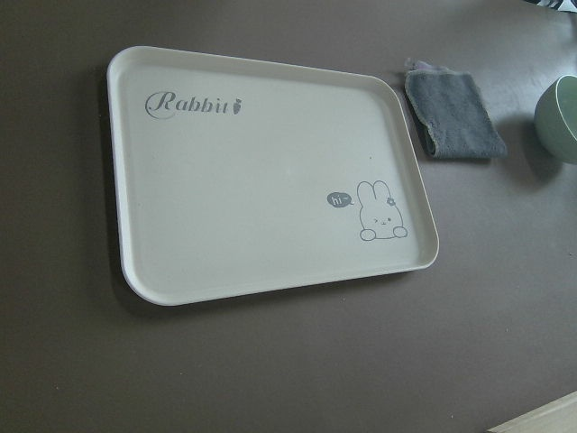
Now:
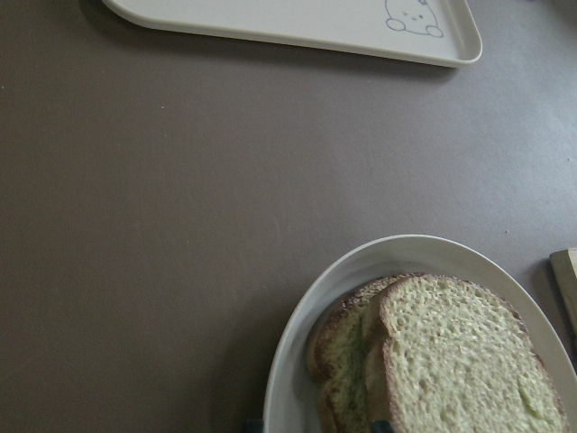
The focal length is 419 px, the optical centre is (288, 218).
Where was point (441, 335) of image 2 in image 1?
out of view
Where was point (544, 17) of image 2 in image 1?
[496, 186]
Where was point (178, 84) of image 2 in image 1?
[191, 347]
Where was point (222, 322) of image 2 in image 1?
out of view
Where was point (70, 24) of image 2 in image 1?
[105, 311]
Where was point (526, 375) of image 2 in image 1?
out of view
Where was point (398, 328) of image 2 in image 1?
out of view
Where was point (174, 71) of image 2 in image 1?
[188, 335]
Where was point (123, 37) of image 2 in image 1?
[147, 312]
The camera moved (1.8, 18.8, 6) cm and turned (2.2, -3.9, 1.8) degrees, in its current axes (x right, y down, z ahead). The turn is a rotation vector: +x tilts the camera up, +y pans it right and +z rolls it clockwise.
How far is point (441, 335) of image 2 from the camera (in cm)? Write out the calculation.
In image 1: out of view, so can't triangulate
Depth ≈ 20.0 cm
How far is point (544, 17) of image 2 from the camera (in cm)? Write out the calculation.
In image 1: (496, 186)
Lens distortion: small
Corrected for the turn = (496, 186) rotated by (-2.2, 3.9, -1.8) degrees = (531, 194)
Shift in y = 194 − 17 = 177 px
Pixels from centre = 194 − 218 = -24 px
Depth = (focal length × move down − pixels from centre × move ahead) ÷ shift = (419 × 18.8 − (-24) × 6) ÷ 177 = (7877.2 − (-144)) ÷ 177 = 8021.2 ÷ 177 = 45.3 cm
